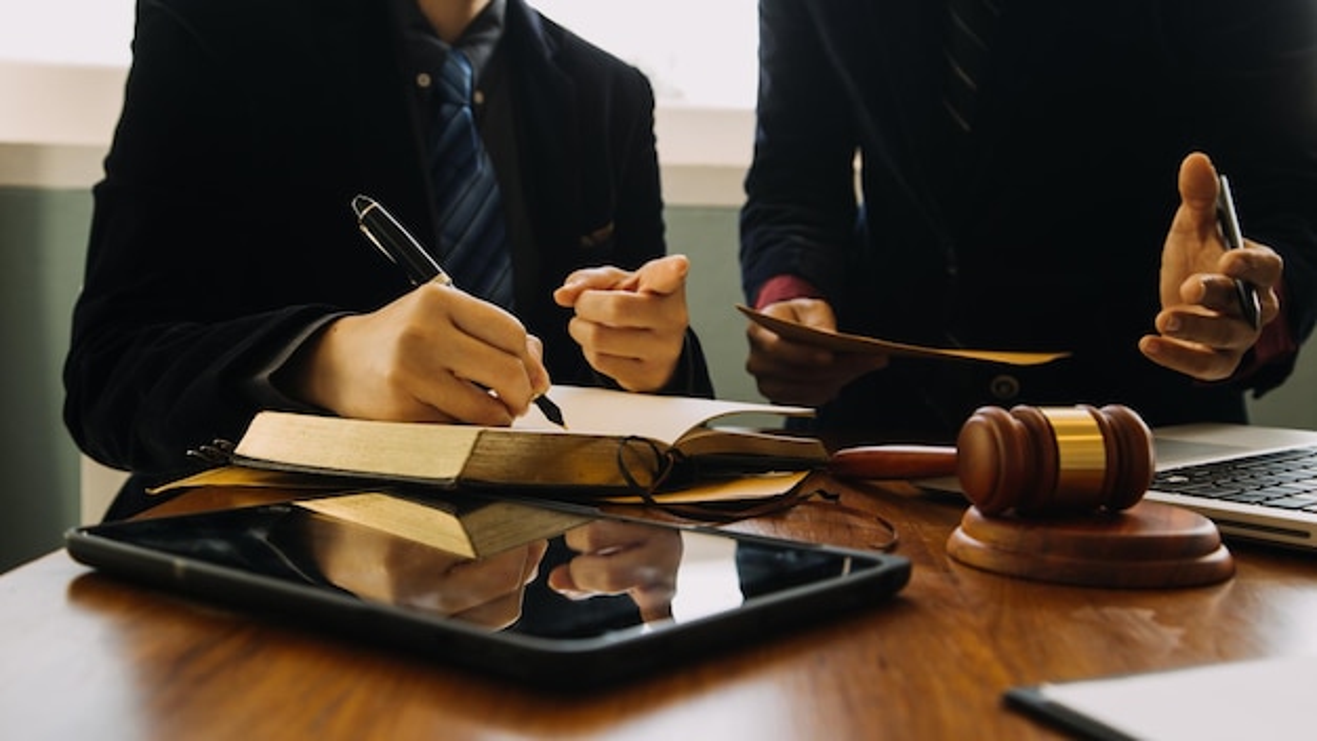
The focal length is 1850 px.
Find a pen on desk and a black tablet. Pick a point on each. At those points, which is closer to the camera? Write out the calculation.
Pen on desk: pixel (415, 264), depth ~ 86.3 cm
Black tablet: pixel (495, 582), depth ~ 54.9 cm
Comparison: 54.9 < 86.3
Closer: black tablet
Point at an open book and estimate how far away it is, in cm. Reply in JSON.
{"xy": [537, 449], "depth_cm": 69.5}
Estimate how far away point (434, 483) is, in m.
0.68
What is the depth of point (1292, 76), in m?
1.16
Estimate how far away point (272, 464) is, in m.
0.73
